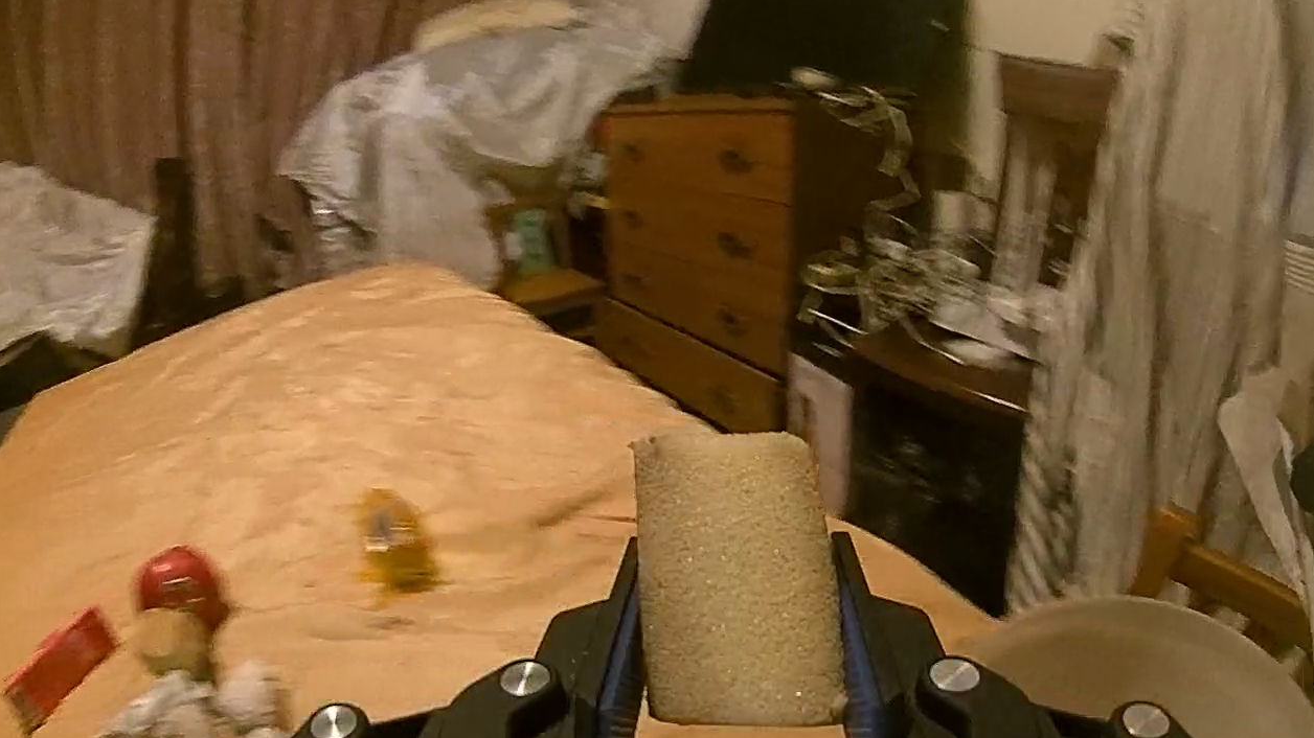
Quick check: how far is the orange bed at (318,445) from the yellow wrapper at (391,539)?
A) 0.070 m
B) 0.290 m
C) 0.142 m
B

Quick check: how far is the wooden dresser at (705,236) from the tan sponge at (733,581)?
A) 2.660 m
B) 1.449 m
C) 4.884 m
B

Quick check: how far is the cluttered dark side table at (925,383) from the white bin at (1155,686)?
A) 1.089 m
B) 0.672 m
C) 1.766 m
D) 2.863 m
B

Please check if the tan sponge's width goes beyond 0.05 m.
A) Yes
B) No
B

